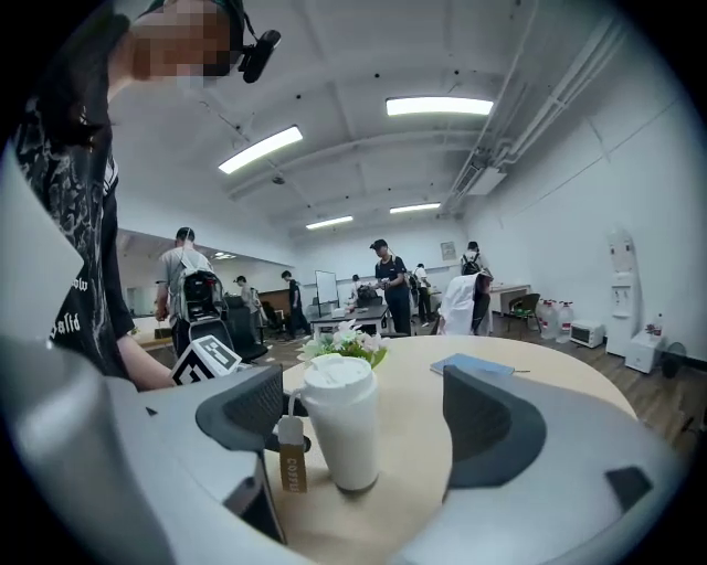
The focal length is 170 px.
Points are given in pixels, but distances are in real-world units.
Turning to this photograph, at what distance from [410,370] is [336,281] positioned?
16.836ft

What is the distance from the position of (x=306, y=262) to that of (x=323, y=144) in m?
3.916

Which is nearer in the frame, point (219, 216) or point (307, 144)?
point (307, 144)

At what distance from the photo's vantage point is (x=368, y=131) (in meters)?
2.261

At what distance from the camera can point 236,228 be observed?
131.28 inches

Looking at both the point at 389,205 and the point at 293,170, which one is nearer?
the point at 293,170

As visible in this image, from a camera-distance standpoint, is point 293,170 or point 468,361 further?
point 293,170

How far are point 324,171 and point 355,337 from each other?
3.753 meters

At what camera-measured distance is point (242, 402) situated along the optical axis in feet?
0.165

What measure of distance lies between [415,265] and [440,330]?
14.009ft

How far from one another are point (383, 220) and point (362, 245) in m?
1.072

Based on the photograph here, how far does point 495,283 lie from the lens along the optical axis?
3.459 meters

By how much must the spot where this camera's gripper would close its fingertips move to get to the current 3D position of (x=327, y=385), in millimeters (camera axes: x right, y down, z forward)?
(-20, 42, 37)

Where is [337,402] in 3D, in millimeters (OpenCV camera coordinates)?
(-18, 109, 137)

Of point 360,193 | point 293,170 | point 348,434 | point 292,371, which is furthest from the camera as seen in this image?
point 360,193

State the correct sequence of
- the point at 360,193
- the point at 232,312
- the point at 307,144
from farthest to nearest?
the point at 360,193
the point at 307,144
the point at 232,312

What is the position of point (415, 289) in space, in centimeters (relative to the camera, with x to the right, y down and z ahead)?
(164.6, 11.7, 449.0)

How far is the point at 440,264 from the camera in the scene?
4.922 metres

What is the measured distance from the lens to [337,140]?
7.872 ft

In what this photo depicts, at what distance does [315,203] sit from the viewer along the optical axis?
14.068 ft

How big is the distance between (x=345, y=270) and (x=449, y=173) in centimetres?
405.1

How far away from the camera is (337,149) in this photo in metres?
2.469

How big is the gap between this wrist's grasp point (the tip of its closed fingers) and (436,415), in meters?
0.339

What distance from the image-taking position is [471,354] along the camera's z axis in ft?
1.691

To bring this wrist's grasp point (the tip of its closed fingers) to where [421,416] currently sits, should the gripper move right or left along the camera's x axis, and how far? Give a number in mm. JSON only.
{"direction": "right", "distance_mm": 147}

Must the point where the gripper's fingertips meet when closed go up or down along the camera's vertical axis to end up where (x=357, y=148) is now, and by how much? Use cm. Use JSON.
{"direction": "up", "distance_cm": 255.7}

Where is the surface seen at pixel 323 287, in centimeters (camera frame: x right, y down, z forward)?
(-95.6, 5.8, 471.3)
